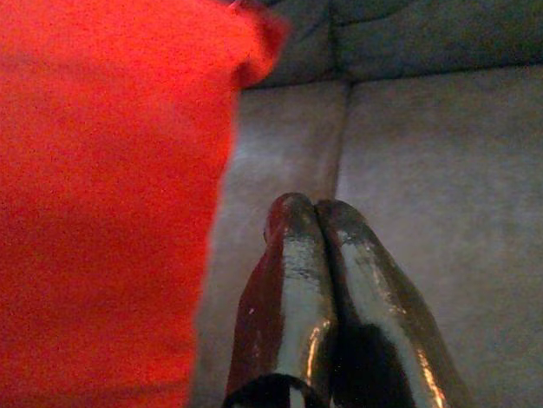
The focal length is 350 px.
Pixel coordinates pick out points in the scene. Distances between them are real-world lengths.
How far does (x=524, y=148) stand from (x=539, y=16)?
0.660 ft

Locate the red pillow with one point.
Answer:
(100, 205)

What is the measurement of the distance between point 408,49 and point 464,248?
1.077 feet

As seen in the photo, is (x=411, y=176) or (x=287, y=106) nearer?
(x=411, y=176)

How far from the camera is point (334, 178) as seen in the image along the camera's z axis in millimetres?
447

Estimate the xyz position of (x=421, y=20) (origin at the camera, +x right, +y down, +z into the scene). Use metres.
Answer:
(0.211, -0.260, 0.486)

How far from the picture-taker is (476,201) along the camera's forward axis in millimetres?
350

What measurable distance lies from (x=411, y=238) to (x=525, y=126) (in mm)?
194

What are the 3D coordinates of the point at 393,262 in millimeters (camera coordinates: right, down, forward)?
(24, 11, 68)

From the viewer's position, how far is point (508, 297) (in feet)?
0.976

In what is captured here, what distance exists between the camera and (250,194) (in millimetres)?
447

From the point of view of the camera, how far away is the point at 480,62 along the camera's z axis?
1.596ft

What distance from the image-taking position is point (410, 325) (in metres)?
0.056

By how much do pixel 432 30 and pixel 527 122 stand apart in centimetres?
19.0

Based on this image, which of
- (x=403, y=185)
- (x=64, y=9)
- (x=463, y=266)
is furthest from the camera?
(x=403, y=185)

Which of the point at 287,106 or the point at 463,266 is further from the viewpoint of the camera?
the point at 287,106

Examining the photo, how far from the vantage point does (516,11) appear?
1.451ft

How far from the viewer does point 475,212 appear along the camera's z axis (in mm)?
345
